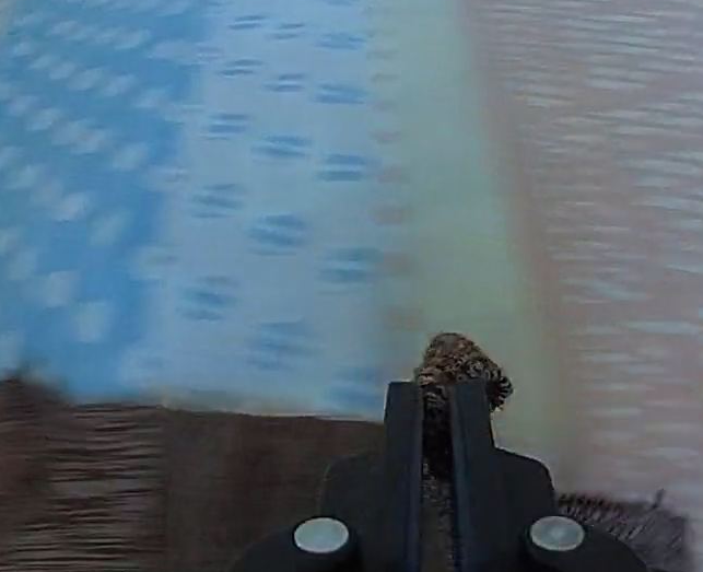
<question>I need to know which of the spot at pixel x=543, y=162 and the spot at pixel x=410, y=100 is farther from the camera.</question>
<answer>spot at pixel x=410, y=100</answer>
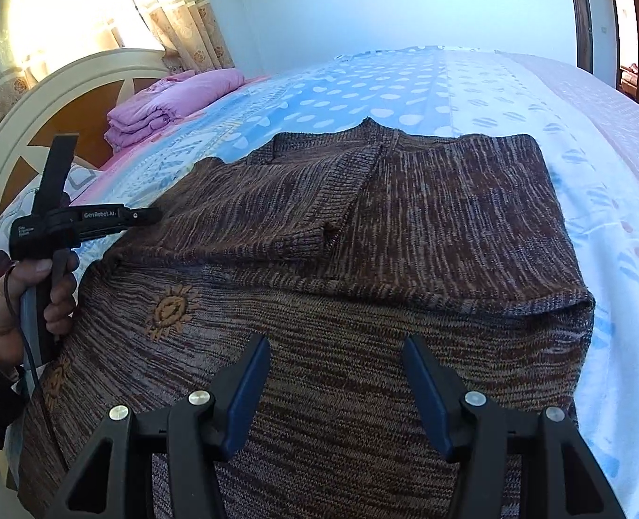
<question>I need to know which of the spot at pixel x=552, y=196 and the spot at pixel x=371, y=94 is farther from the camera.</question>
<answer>spot at pixel x=371, y=94</answer>
